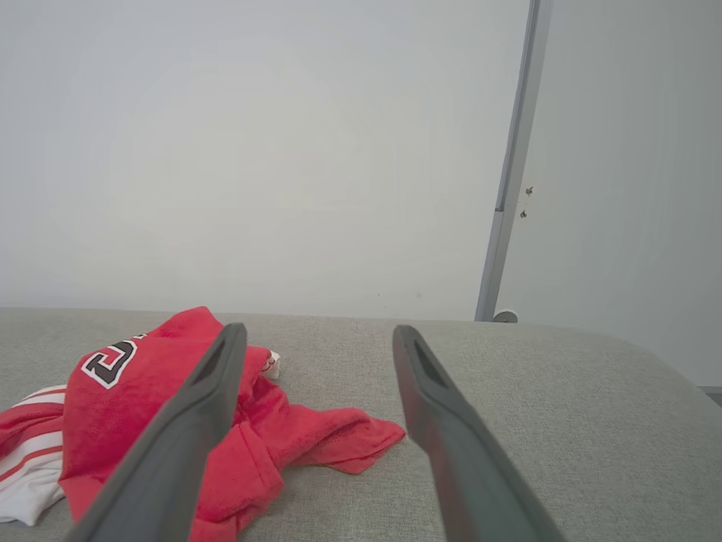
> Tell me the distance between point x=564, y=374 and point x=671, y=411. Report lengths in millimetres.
Approximately 81 millimetres.
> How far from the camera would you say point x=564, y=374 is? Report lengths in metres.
0.377 metres or so.
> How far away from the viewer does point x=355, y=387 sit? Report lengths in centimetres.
Looks like 33.0 centimetres.
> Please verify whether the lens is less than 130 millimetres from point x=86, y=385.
No
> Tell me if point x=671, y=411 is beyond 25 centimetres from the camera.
Yes
